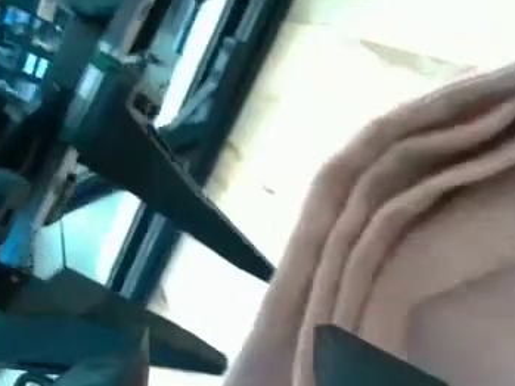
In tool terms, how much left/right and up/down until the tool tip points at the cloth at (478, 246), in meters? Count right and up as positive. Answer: [0.079, 0.008]
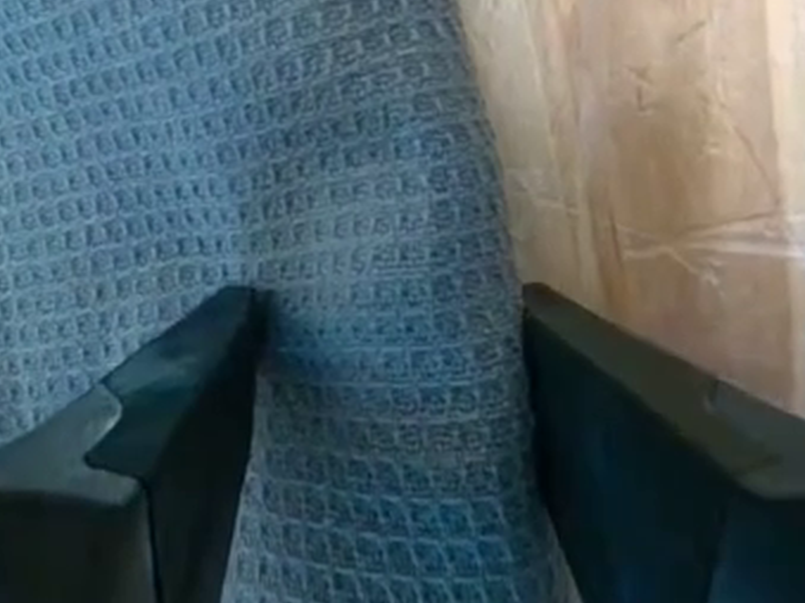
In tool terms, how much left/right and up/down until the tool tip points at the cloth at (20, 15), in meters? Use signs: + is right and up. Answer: [-0.055, 0.040]
